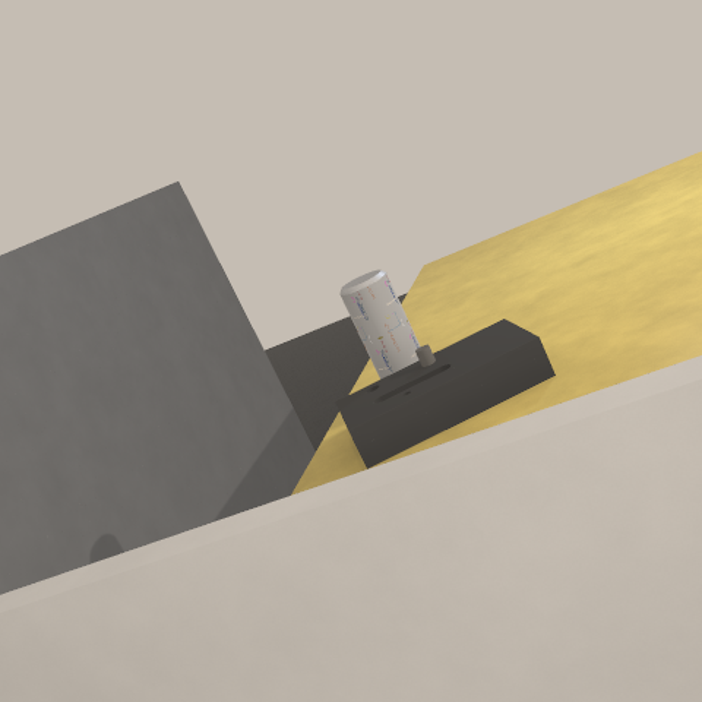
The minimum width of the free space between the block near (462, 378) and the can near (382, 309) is 0.6 inches.
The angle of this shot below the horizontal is 13 degrees.
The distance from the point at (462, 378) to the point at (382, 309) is 5.7 inches.
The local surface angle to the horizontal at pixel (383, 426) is 90 degrees.
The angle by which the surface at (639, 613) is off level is 90 degrees.
